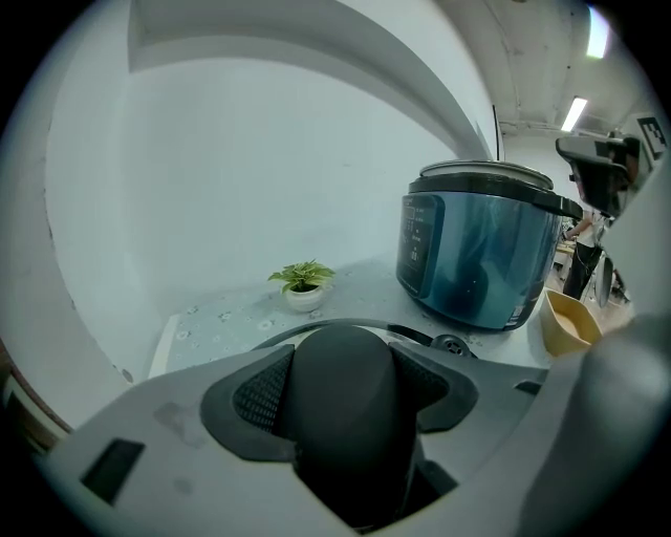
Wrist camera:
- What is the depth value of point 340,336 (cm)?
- 9.6 centimeters.
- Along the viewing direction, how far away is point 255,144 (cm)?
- 27.5 centimeters.
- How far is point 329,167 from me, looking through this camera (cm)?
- 39.5 centimeters.
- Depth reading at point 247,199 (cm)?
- 30.9 centimeters.
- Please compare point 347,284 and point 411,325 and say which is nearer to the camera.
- Point 411,325.
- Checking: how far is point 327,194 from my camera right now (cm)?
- 41.9 centimeters.
